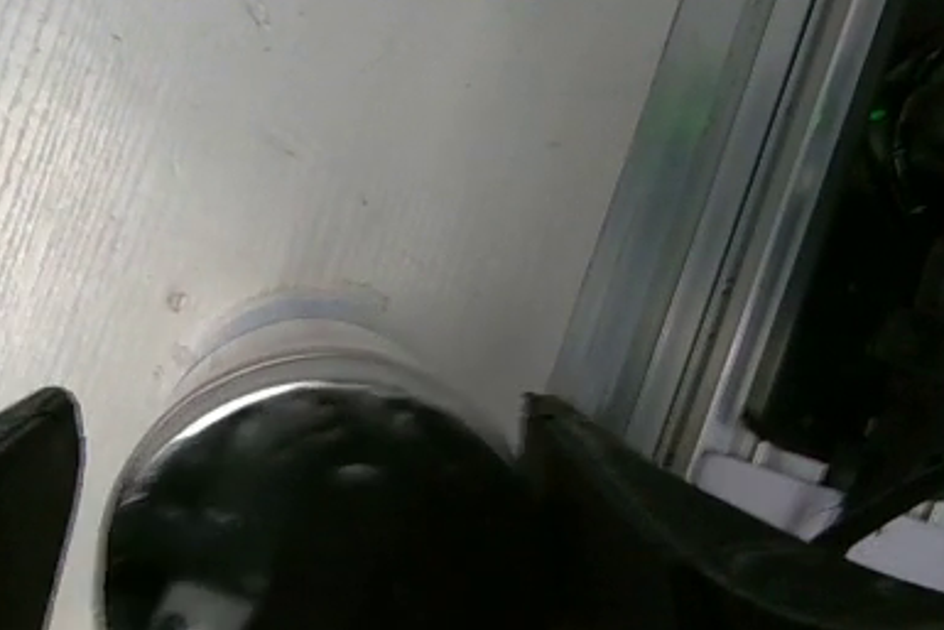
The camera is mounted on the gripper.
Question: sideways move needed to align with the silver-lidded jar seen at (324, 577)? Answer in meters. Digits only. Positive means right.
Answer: +0.005

